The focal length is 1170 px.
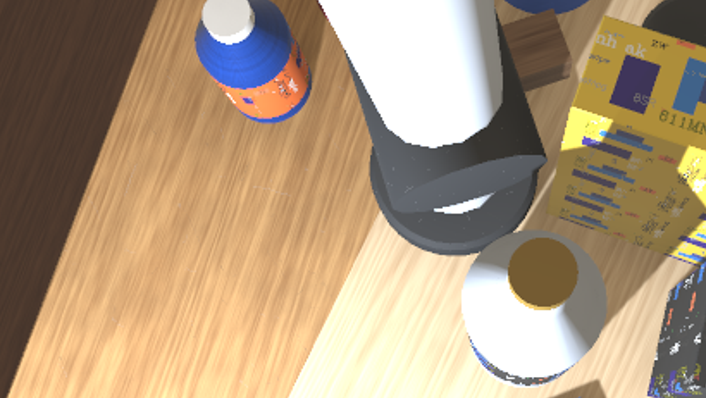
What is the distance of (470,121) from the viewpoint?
56.6 cm

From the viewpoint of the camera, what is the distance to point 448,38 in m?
0.440

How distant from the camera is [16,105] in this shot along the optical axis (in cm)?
185.3

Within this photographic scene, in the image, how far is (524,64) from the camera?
0.789m

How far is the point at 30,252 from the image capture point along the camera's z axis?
5.917 feet

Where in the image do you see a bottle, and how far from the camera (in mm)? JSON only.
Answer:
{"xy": [532, 319], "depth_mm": 551}
